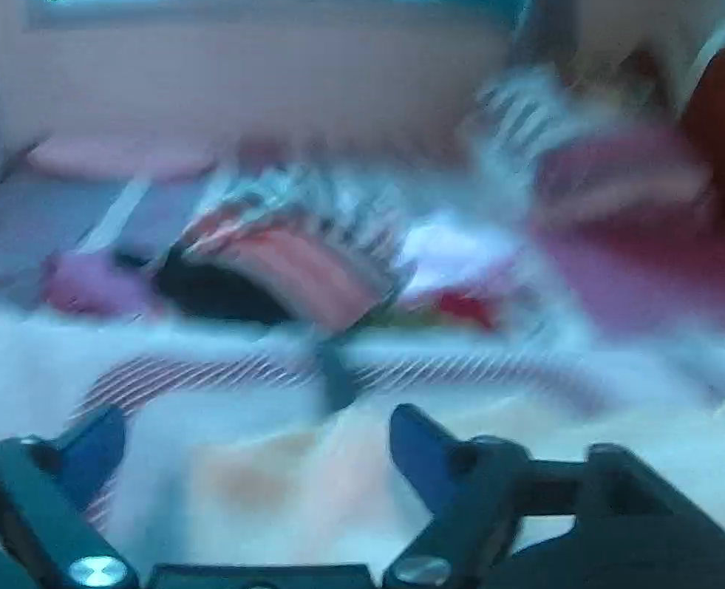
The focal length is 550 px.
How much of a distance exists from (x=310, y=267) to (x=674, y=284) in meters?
0.781

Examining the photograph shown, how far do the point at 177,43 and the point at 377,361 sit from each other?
59.10 inches

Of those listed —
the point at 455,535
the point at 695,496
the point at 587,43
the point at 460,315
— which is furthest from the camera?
the point at 587,43

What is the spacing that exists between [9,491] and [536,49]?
182.2cm

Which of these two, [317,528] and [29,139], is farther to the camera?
[29,139]

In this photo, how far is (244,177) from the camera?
1.293 meters

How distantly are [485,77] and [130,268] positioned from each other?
1331 mm

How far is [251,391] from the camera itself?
24.6 centimetres

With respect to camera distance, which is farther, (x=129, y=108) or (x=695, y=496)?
(x=129, y=108)

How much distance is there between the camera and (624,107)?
46.47 inches

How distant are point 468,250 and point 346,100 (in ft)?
2.863

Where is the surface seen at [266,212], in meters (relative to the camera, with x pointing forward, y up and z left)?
(0.707, 0.107, 0.124)

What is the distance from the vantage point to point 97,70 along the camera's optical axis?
55.91 inches

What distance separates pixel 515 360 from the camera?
292 millimetres

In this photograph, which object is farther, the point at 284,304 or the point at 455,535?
the point at 284,304

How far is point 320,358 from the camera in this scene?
0.902 ft

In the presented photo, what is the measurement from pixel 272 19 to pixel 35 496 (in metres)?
1.650

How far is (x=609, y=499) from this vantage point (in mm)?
86

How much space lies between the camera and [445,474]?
111mm

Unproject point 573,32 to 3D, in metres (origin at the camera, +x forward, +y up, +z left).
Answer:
(1.577, 0.842, -0.730)

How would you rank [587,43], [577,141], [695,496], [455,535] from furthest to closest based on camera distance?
[587,43] > [577,141] > [695,496] > [455,535]

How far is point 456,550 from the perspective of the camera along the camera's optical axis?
0.069 m

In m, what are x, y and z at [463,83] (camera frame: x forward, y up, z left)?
(1.645, 0.662, -0.341)
